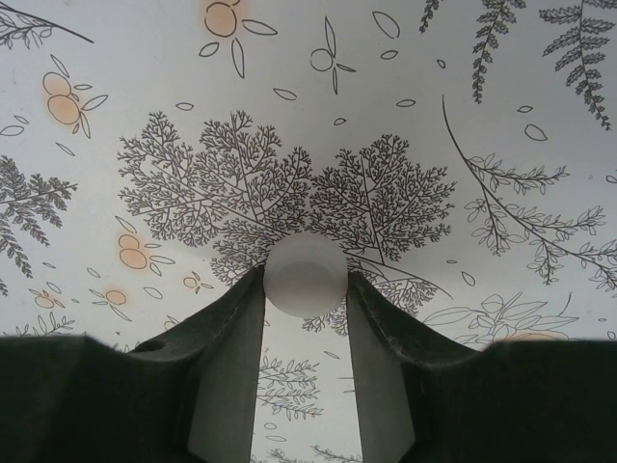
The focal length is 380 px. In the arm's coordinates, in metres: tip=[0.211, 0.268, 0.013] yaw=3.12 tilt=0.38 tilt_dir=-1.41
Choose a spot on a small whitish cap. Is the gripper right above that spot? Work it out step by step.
Small whitish cap: pixel (305, 273)
Spot straight below the gripper: (305, 278)
Offset right in the image ≈ 0.001 m
Offset up in the image ≈ 0.010 m
Image right, in the arm's axes = (cos(yaw), sin(yaw)) = (cos(3.12), sin(3.12)) = (-1.000, 0.022)
Image up, in the arm's axes = (-sin(yaw), cos(yaw)) = (-0.022, -1.000)
Move = offset right · image right + offset up · image up = 0.001 · (-1.000, 0.022) + 0.010 · (-0.022, -1.000) = (-0.001, -0.010) m
Target = tip + move = (0.211, 0.268) + (-0.001, -0.010) = (0.210, 0.258) m
Length of the move = √((-0.001)² + (-0.010)²) = 0.010 m
Lined up (within 0.02 m)? 0.010 < 0.02, so yes
